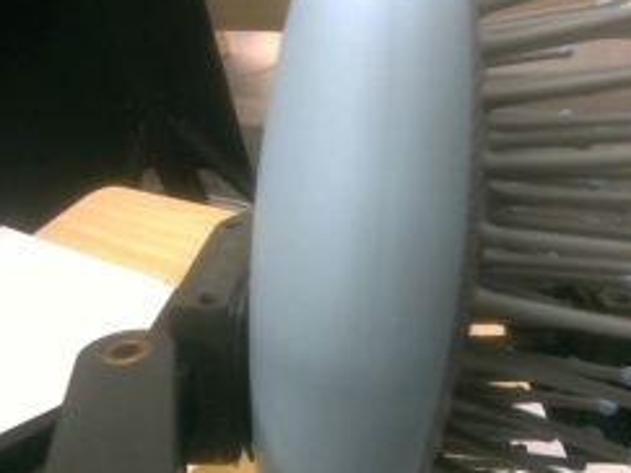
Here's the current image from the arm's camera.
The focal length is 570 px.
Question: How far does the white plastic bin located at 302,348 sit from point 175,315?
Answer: I don't see the white plastic bin anywhere in the frame.

